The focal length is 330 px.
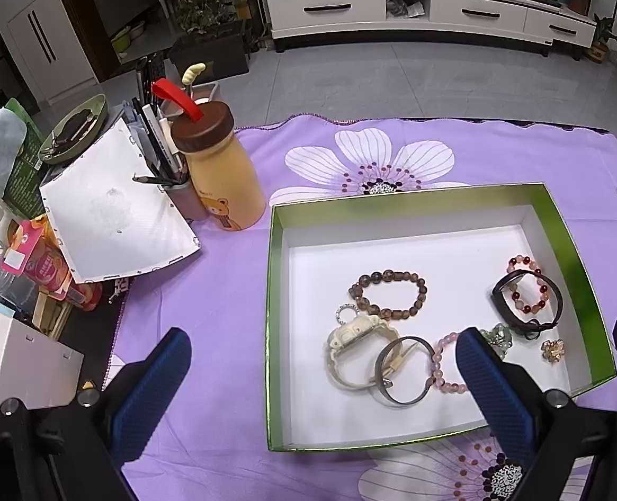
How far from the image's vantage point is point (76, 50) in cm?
159.2

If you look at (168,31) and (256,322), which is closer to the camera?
(256,322)

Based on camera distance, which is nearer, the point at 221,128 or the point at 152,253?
the point at 221,128

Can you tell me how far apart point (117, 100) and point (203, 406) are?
2052mm

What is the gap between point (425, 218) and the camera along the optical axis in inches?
11.99

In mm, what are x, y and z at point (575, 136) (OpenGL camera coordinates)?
(452, 188, -387)

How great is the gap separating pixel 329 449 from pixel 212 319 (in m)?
0.18

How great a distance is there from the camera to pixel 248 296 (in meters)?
0.33

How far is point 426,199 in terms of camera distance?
0.28m

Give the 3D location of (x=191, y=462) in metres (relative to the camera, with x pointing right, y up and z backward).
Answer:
(-0.110, -0.197, -0.242)

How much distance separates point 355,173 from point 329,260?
0.422 ft

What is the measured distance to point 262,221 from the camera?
1.230ft

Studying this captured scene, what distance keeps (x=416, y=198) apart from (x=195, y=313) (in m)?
0.25

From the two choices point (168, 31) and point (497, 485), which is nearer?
point (497, 485)

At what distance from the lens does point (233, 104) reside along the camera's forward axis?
1321 millimetres

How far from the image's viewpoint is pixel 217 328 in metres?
0.31

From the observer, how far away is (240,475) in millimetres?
233

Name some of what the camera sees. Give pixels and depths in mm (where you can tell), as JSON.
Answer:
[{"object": "metal bangle", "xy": [404, 370]}, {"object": "red bead bracelet", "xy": [529, 285]}, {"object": "brown bead bracelet", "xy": [389, 294]}, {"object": "brown lid", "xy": [204, 128], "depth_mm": 265}, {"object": "cream watch", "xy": [357, 331], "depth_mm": 251}, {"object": "pen holder", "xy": [169, 166], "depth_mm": 356}]
